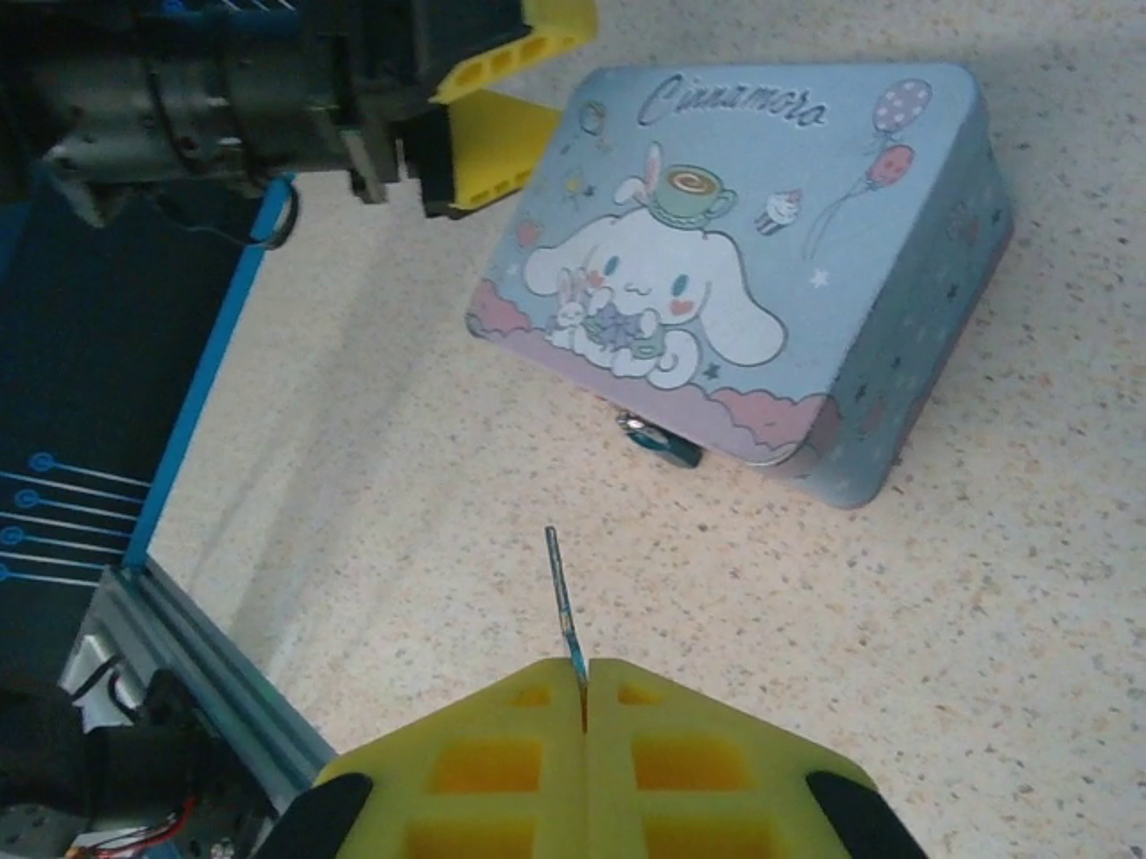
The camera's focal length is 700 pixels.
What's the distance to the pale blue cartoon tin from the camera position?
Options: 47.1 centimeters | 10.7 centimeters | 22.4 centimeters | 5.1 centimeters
22.4 centimeters
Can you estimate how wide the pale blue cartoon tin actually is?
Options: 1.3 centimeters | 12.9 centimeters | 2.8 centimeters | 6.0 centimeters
12.9 centimeters
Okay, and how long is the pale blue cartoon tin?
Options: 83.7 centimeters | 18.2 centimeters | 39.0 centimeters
18.2 centimeters
